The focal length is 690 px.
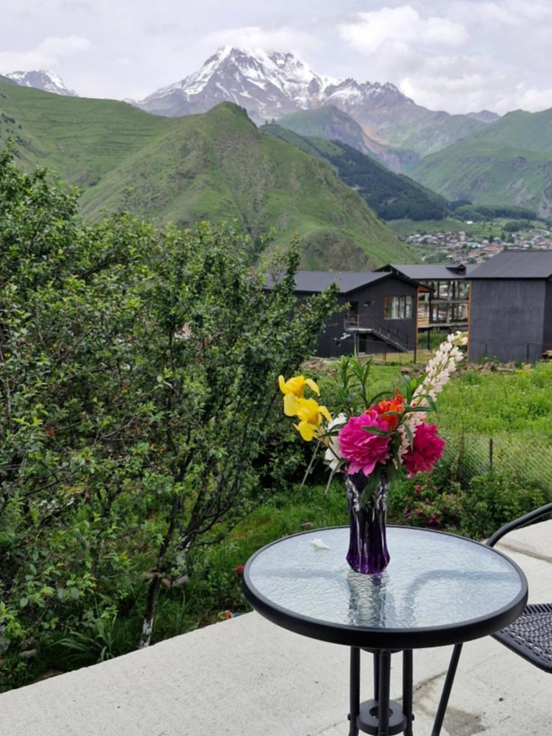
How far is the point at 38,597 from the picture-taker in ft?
8.93

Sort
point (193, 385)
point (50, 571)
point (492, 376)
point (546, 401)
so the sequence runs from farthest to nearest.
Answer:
1. point (492, 376)
2. point (546, 401)
3. point (193, 385)
4. point (50, 571)

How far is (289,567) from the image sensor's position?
2.10 metres

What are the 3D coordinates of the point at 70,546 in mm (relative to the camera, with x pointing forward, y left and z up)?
(3312, 968, -848)

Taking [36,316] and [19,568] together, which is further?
[36,316]

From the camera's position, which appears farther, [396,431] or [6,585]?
[6,585]

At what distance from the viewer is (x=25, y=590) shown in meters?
2.89

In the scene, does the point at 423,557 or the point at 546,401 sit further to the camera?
the point at 546,401

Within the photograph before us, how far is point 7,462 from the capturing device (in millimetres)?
3026

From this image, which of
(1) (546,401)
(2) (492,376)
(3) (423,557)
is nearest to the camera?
(3) (423,557)

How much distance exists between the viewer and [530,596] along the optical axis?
3507 millimetres

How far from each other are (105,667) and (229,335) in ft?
6.65

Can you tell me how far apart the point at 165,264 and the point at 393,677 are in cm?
281

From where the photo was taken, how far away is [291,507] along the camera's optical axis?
5921 millimetres

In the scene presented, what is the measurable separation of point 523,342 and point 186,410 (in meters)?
31.3

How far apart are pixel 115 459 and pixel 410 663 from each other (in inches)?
78.2

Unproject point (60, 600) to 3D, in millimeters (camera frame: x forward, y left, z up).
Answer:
(3040, 935, -1013)

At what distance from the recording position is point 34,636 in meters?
3.46

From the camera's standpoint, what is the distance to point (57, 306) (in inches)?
145

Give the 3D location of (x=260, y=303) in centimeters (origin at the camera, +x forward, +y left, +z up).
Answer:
(449, 9, 41)

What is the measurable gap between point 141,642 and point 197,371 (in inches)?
57.9

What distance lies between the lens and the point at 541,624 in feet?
7.38

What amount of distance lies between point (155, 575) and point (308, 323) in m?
1.72
